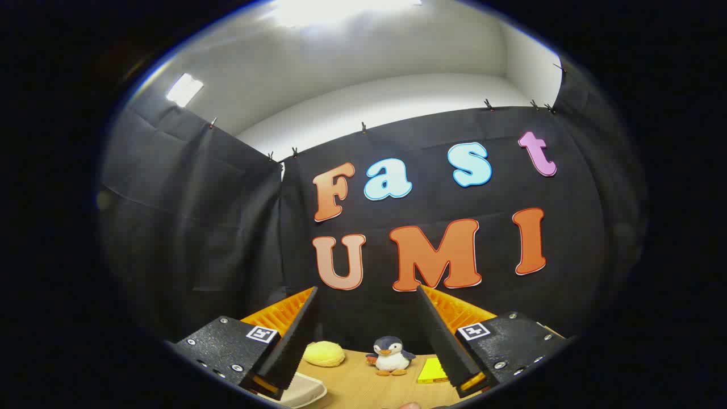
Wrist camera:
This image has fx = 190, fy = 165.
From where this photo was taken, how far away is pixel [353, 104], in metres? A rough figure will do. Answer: 1.68 m
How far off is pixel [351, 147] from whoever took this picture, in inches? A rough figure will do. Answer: 41 in
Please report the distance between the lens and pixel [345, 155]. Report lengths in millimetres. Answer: 1054 mm
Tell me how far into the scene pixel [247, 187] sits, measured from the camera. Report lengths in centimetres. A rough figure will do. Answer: 101 cm
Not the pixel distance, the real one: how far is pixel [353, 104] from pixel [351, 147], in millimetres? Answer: 1066 mm
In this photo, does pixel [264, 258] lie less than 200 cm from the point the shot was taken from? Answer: yes
